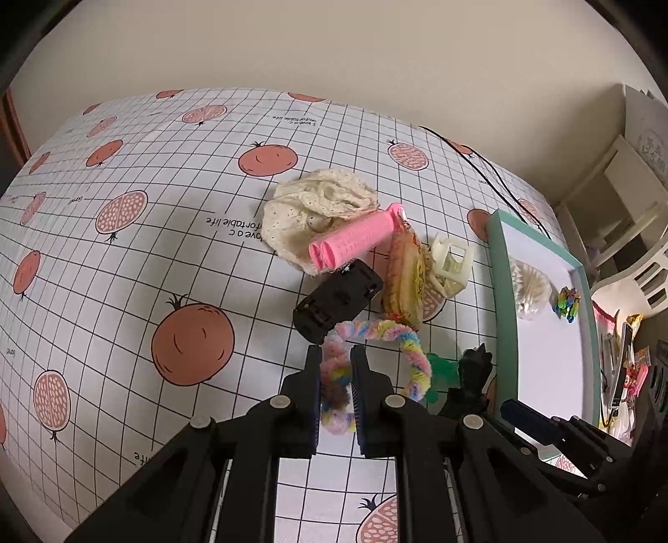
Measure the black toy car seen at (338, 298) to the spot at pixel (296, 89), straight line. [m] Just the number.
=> 0.434
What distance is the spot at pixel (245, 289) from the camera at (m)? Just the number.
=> 0.196
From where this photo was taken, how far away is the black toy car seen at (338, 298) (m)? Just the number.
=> 0.181
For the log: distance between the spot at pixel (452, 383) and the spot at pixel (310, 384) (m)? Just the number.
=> 0.162
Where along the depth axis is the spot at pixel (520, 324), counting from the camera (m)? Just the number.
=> 0.232
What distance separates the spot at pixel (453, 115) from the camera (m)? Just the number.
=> 0.372
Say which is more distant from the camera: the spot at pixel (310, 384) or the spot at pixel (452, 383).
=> spot at pixel (452, 383)
